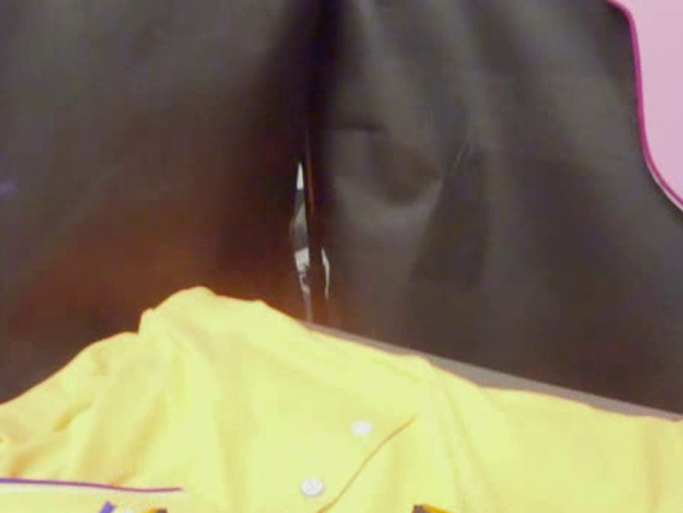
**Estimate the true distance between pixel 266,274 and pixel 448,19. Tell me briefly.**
Approximately 40.2 cm.

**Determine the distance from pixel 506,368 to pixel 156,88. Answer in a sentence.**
That's roughly 49.3 cm.

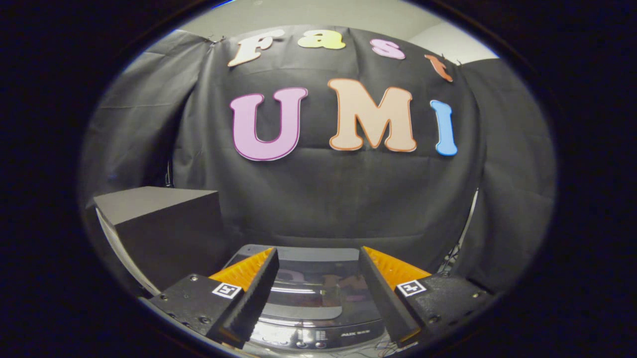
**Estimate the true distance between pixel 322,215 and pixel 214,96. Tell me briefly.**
Approximately 45.4 cm.

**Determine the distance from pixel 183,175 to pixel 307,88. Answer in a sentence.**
That's roughly 39.8 cm.

